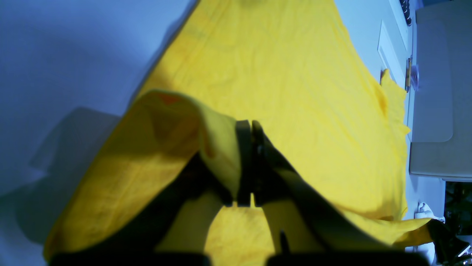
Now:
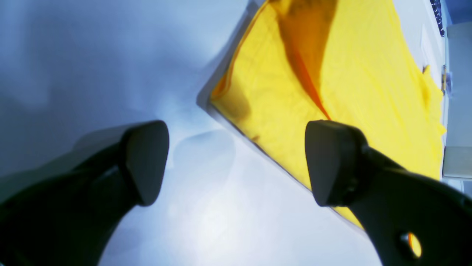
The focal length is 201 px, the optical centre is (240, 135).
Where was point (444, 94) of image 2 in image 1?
[409, 90]
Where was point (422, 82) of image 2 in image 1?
[379, 91]
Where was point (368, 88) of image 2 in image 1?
[309, 120]
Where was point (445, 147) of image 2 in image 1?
[411, 144]
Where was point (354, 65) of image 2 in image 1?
[288, 102]
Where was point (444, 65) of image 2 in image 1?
[409, 58]
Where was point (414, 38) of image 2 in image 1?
[370, 42]
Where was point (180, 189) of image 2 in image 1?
out of view
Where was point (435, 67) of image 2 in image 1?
[397, 67]
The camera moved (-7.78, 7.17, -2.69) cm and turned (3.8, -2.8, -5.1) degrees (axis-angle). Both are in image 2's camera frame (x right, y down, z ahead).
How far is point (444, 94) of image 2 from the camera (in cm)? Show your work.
Match in image 1: (409, 90)
Lens distortion: too large to triangulate
Estimated depth ≈ 56.9 cm
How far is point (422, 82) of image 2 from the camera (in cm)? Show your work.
Match in image 1: (379, 91)
Lens distortion: small
Corrected for the turn = (379, 91) rotated by (-3.8, 2.8, 5.1) degrees = (395, 117)
Shift in y = 117 - 82 = 35 px
Pixels from centre = 117 - 135 = -18 px
Depth = (focal length × move down - pixels from centre × move ahead) / shift = (201 × 7.17 - (-18) × (-2.69)) / 35 = (1441.17 - 48.42) / 35 = 1392.75 / 35 = 39.8 cm
